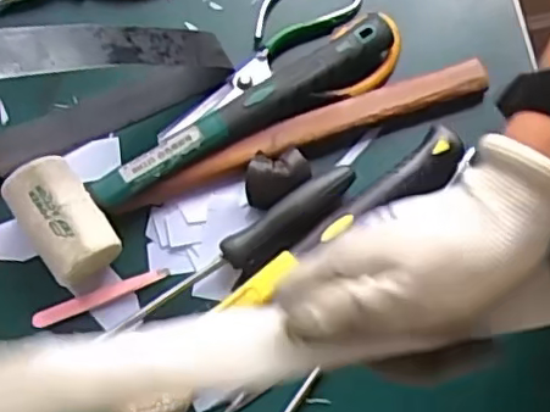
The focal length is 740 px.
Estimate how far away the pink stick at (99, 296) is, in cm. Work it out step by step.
Endpoints: (32, 324), (166, 272)
Real size: about 9.5 cm
Size in pixels = sqrt((166 - 32)^2 + (324 - 272)^2) = 144 px
Depth = focal length * real size / size in pixels = 740 * 9.5 / 144 = 48.8 cm
